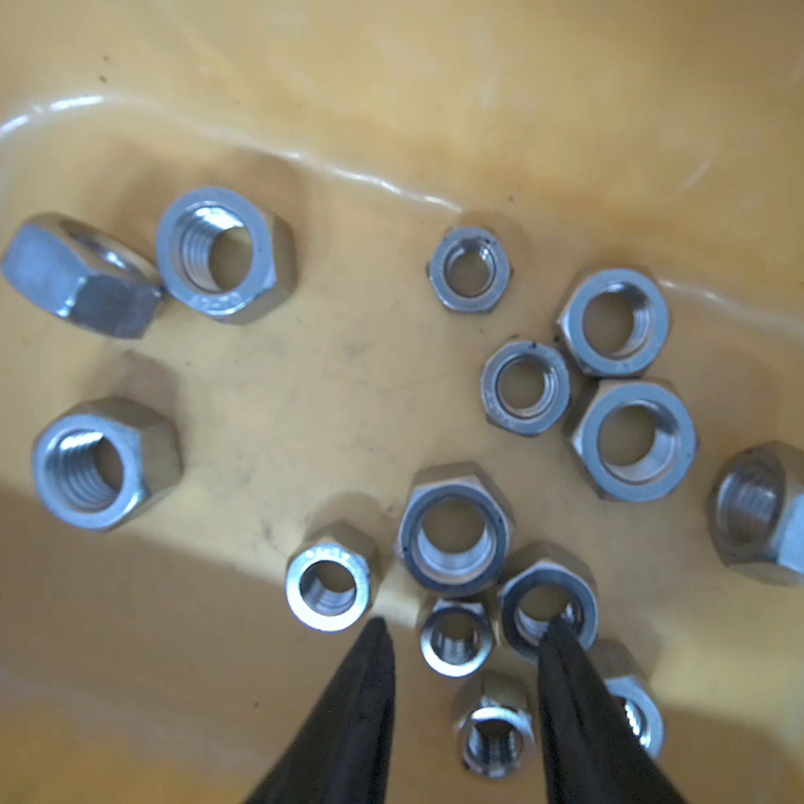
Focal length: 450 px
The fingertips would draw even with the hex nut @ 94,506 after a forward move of 1.3 cm.
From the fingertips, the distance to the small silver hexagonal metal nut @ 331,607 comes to 3.1 cm.
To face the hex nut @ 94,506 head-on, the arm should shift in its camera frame up.
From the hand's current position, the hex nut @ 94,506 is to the left.
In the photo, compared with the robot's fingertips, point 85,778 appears lower.
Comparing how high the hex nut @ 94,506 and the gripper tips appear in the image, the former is higher.
